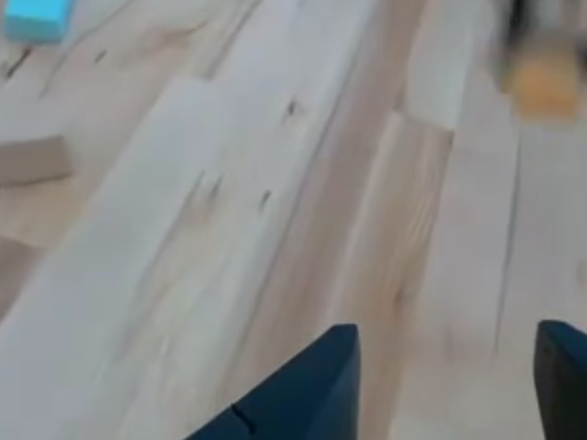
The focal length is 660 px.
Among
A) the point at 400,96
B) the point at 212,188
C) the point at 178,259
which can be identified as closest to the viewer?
the point at 178,259

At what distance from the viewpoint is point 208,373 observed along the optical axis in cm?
30.0

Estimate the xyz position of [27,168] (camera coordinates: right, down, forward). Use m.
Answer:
(-0.128, -0.025, 0.345)

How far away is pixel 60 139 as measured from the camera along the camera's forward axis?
1.116 ft

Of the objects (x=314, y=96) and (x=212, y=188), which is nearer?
(x=212, y=188)

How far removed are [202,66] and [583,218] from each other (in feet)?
0.846

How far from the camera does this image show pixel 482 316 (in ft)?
1.106

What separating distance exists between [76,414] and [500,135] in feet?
0.996

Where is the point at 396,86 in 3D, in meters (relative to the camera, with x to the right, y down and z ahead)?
(0.071, -0.091, 0.447)

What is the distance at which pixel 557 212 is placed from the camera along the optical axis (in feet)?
1.291

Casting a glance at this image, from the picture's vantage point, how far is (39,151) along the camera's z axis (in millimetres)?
341

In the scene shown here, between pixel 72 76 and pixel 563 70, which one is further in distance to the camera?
pixel 72 76

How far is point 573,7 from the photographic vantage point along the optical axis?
0.554 meters

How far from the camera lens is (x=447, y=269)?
35.4 cm

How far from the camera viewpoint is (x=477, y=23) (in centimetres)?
51.3

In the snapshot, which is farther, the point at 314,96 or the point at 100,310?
the point at 314,96

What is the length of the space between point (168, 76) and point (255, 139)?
2.80 inches

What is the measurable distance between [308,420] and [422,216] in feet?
1.031

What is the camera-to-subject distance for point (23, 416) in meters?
0.279

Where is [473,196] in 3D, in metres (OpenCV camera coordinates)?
(0.110, -0.014, 0.392)

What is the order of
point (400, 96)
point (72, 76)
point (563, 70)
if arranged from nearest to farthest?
1. point (563, 70)
2. point (72, 76)
3. point (400, 96)

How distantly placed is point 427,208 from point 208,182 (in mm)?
124

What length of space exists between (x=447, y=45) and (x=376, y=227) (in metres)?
0.192
